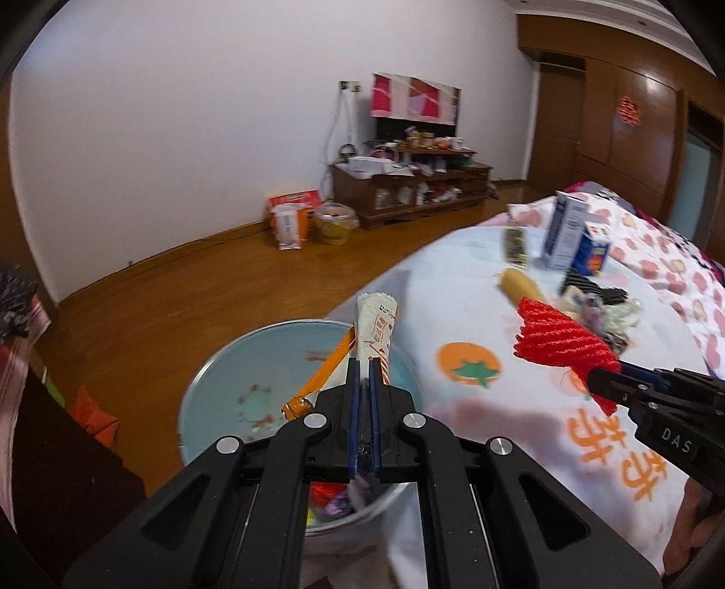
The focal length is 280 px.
At what distance from the camera does the cluttered wooden cabinet at (x=408, y=185) appear? -> 6.2 ft.
Distance between the orange strip at (x=324, y=378) and the cluttered wooden cabinet at (x=408, y=185) please -> 6.5 ft.
Depth estimate for the light-blue metal bin at (x=217, y=376), please. -> 0.8 ft.
depth of the white snack wrapper at (x=375, y=326) -> 0.5 ft.
What's the difference between how far the spot at (x=221, y=159) is and how far the orange strip at (x=324, y=378) is from the camera? -> 4.5 ft.
Work out how far the spot at (x=437, y=126) is from the camera's viewpoint. -> 6.7 ft.
At what distance from the camera does the spot at (x=568, y=331) appear? -> 0.5 ft.
